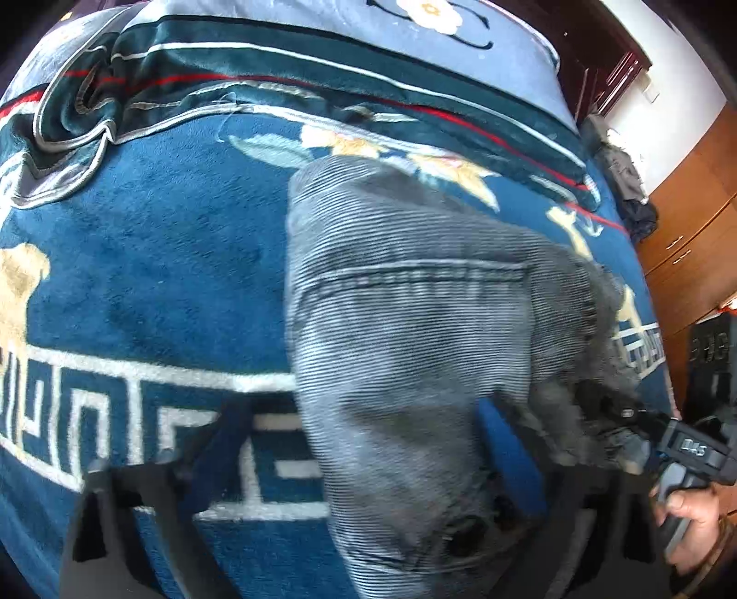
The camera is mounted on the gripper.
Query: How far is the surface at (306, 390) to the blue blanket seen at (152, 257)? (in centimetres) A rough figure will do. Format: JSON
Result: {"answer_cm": 11}
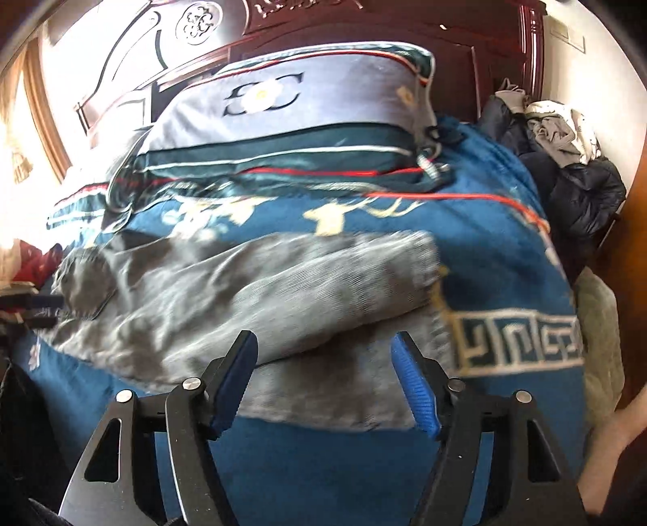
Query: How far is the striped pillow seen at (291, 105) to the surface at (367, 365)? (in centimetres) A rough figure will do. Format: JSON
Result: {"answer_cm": 42}
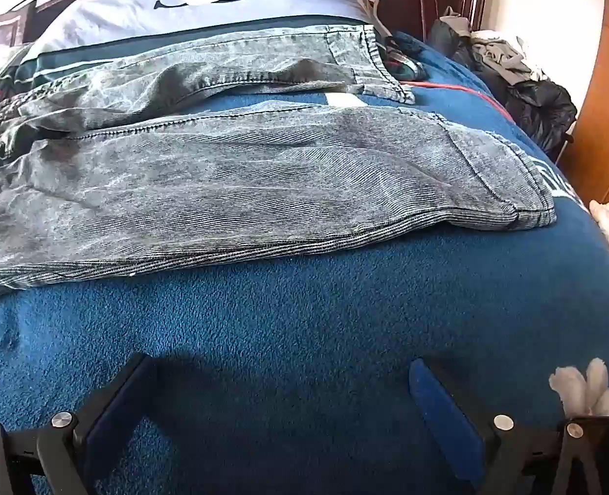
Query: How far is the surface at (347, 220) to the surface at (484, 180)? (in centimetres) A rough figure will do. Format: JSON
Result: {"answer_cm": 12}
